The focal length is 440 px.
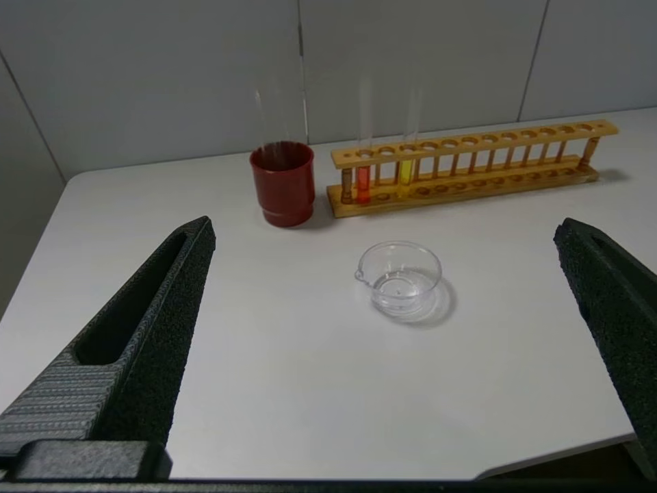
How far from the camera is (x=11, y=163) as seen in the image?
718 mm

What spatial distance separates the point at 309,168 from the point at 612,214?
404mm

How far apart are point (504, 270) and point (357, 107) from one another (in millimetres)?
380

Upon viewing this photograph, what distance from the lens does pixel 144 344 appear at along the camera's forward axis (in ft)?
0.268

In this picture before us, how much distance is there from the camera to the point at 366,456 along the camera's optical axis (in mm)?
361

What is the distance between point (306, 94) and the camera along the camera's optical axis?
70.6 cm

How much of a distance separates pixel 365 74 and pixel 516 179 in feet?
0.936

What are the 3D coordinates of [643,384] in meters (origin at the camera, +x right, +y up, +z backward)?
(0.061, -0.027, -0.083)

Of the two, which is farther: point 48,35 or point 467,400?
point 48,35

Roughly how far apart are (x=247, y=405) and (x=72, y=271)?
0.305 m

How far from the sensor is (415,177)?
625 mm

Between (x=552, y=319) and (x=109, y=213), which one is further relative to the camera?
(x=109, y=213)

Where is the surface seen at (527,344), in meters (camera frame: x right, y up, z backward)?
(0.199, -0.098, -0.431)

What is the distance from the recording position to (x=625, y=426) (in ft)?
1.189

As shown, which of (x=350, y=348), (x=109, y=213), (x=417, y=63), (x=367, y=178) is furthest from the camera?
(x=417, y=63)

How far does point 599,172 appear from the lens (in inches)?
25.31

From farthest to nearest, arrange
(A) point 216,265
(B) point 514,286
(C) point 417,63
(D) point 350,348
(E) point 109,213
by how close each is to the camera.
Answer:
(C) point 417,63, (E) point 109,213, (A) point 216,265, (B) point 514,286, (D) point 350,348

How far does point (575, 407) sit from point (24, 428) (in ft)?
1.394

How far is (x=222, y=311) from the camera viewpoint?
0.487m

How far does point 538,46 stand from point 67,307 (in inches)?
30.59

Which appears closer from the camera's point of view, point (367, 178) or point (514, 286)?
point (514, 286)

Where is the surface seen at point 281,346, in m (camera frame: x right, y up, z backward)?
(-0.047, -0.100, -0.450)

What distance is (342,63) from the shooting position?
678 millimetres
